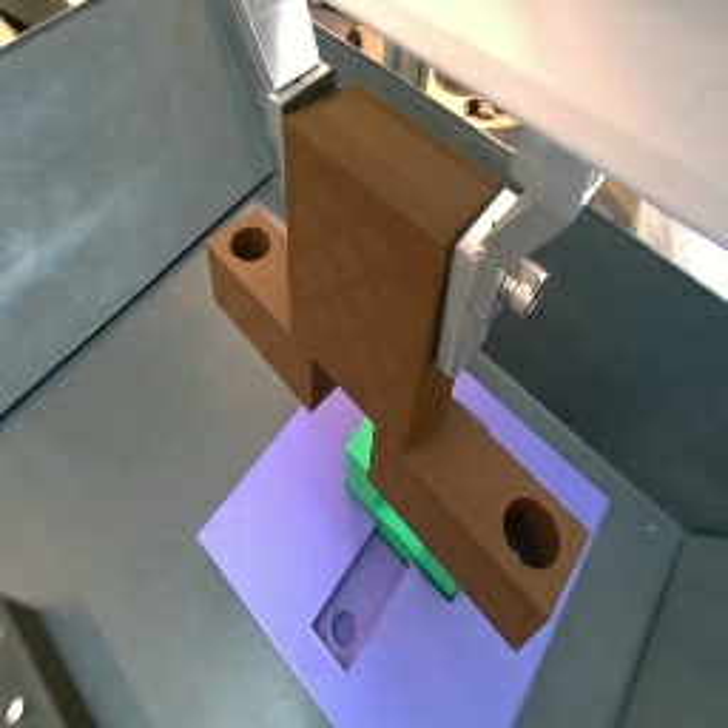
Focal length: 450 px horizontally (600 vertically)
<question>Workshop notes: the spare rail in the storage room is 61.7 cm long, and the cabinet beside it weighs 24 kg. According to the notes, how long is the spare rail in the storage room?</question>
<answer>61.7 cm</answer>
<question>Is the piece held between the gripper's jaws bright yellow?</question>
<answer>No, the held piece is brown.</answer>
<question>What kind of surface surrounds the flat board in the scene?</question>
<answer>A grey bin or tray-like surface</answer>
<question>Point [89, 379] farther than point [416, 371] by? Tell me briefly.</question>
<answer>Roughly 318 millimetres.</answer>
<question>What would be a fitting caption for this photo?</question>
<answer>A gripper holds a brown block with two holes above a purple board with a green piece on it.</answer>
